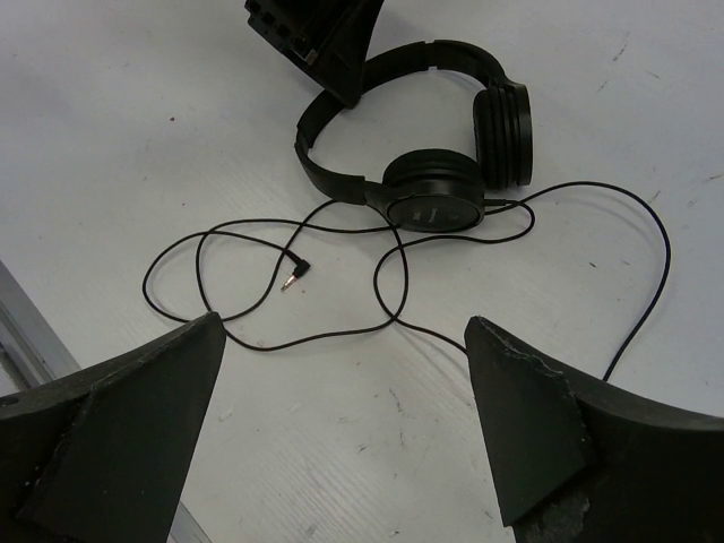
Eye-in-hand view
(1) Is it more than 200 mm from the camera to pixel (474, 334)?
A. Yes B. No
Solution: B. No
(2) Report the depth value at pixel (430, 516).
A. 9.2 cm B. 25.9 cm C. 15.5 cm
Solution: B. 25.9 cm
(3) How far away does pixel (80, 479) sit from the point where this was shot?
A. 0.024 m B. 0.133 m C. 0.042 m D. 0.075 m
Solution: D. 0.075 m
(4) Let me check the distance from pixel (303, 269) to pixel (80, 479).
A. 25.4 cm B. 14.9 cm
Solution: A. 25.4 cm
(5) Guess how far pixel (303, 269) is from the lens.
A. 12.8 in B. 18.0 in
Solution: A. 12.8 in
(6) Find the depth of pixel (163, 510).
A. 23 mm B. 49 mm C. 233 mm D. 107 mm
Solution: D. 107 mm
